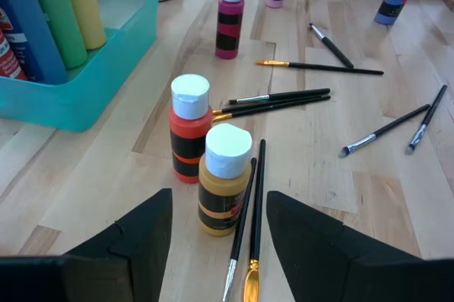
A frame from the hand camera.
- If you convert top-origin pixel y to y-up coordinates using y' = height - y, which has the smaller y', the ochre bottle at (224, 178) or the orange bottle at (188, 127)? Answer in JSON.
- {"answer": "the ochre bottle"}
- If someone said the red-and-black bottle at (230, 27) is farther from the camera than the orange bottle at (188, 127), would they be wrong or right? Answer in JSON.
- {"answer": "right"}
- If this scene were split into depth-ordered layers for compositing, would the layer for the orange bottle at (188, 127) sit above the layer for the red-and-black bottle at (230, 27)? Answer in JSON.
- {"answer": "yes"}
